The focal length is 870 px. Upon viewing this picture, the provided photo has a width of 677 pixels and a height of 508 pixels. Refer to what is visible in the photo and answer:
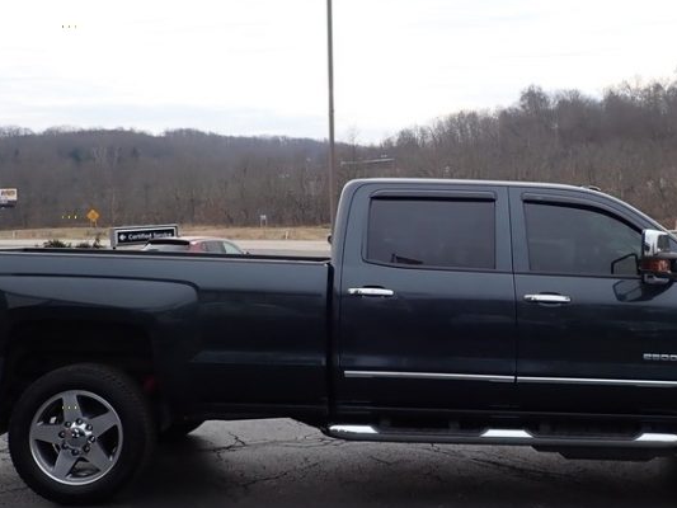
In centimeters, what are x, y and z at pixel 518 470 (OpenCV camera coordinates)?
(130, 155, 618)

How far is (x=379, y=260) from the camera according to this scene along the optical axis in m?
5.49

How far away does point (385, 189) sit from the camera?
5.70 m

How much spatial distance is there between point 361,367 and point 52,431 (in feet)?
6.39

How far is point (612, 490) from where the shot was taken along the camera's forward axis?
18.7 feet

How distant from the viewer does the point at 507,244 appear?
544cm

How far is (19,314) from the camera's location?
18.3 ft

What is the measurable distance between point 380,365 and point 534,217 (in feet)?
4.48

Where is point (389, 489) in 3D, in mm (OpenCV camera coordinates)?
(343, 1561, 5795)

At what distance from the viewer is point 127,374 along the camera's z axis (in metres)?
5.80

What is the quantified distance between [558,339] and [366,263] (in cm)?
128

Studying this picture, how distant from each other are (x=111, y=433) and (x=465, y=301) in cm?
237

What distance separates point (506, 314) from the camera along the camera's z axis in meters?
5.25

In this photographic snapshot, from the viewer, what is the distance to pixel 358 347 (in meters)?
5.36

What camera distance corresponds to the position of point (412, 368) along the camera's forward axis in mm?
5312

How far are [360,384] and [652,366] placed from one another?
1789mm

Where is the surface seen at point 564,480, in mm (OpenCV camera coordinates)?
(1566, 1570, 5937)

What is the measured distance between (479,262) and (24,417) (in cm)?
295
